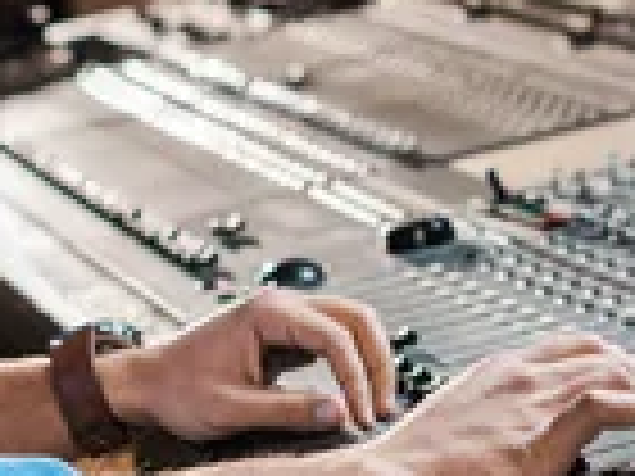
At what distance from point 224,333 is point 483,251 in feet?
1.57

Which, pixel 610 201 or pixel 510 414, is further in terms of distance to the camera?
pixel 610 201

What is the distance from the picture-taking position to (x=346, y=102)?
3.42 m

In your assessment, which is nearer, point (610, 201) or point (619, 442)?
point (619, 442)

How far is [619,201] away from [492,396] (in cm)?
86

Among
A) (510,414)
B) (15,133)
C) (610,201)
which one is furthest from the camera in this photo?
(15,133)

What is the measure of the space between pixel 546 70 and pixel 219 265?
838 millimetres

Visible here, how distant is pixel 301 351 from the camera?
7.14 ft

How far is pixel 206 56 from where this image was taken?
3849mm

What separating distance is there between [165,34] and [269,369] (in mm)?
1936

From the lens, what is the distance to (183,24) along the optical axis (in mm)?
4094

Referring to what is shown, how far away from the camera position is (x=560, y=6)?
372 cm

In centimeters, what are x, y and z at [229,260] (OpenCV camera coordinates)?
(-8, 2, 273)

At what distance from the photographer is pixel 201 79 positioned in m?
3.71

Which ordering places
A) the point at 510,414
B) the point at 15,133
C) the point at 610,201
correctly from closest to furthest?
the point at 510,414
the point at 610,201
the point at 15,133

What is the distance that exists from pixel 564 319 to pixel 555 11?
1.44 m

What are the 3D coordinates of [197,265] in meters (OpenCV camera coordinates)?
(-0.11, 0.02, 2.72)

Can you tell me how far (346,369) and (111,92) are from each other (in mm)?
1683

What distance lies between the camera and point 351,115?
10.9ft

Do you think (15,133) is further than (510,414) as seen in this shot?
Yes

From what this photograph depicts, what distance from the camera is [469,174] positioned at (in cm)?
296

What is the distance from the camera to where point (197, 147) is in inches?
130

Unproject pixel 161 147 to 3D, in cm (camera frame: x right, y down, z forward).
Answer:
(-17, -10, 333)
